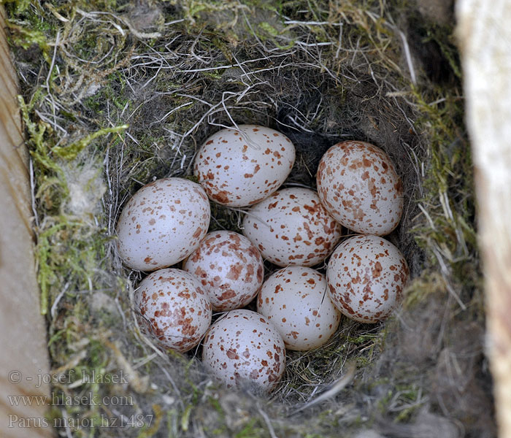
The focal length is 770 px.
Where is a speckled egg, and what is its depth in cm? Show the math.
Location: (244, 164)
Edges: (197, 177), (294, 150)
Apparent size = √((294 - 197)² + (177 - 150)²) = 101 px
True size ≈ 1.7 cm
Distance = focal length × true size / apparent size = 770 × 1.7 / 101 = 13.0 cm
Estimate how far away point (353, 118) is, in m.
0.13
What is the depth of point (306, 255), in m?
0.13
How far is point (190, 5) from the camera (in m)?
0.11
